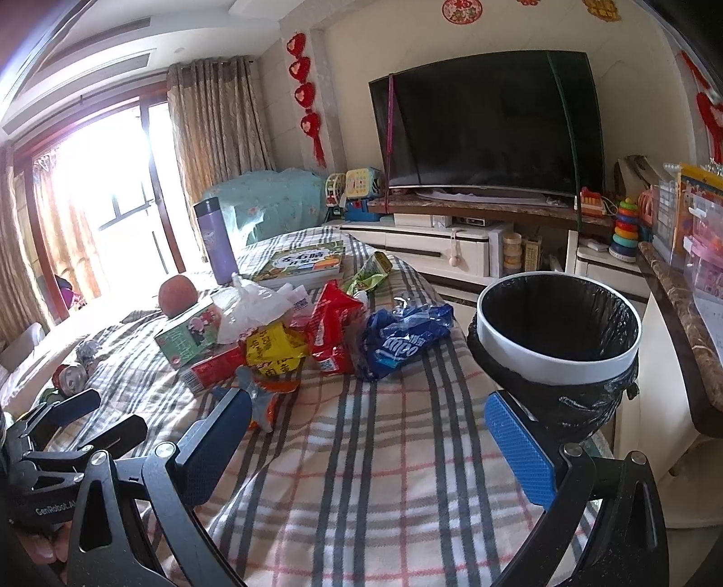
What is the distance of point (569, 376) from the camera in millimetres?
180

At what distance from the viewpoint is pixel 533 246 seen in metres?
1.044

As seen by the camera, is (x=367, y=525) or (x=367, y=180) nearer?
(x=367, y=525)

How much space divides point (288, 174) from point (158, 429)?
7.208 feet

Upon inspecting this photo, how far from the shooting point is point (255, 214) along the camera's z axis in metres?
1.716

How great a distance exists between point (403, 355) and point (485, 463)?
0.119m

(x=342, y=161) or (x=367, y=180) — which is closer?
(x=367, y=180)

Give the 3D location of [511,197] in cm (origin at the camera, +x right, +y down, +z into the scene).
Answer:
(68.5, -53.6, 111.6)

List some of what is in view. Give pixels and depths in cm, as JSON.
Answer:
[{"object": "blue snack bag", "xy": [402, 339], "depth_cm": 24.0}, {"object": "white bin", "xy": [556, 366], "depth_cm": 18.4}, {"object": "red snack bag", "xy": [335, 330], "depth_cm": 23.8}]

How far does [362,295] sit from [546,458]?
320 millimetres

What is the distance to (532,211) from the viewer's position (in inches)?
37.06

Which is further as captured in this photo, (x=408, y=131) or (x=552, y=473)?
(x=408, y=131)

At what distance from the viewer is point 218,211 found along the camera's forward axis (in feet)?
1.717

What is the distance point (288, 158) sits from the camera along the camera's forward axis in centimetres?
230.8

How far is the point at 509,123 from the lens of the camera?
92.1 cm

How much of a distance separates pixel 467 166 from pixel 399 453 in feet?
4.613

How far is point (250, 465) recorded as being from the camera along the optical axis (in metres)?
0.182

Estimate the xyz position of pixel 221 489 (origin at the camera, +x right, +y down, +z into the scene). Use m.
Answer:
(-0.112, 0.138, 0.159)
